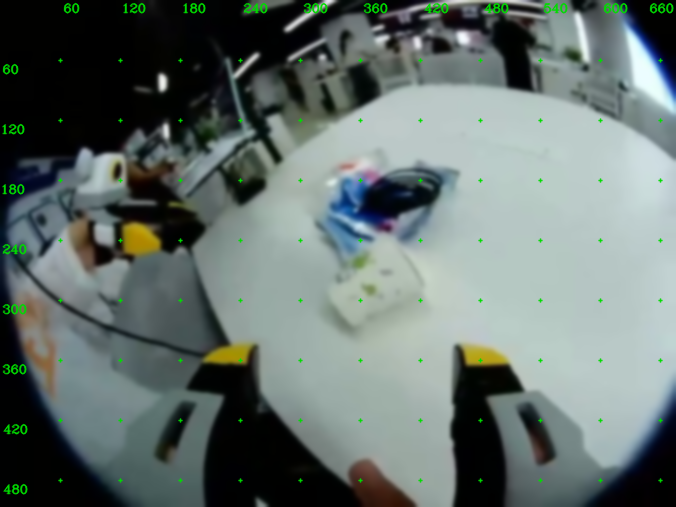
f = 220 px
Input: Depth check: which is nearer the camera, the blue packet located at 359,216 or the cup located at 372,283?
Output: cup
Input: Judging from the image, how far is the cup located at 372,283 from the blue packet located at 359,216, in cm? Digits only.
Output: 13.9
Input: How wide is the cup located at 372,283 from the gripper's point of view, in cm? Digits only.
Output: 8.1
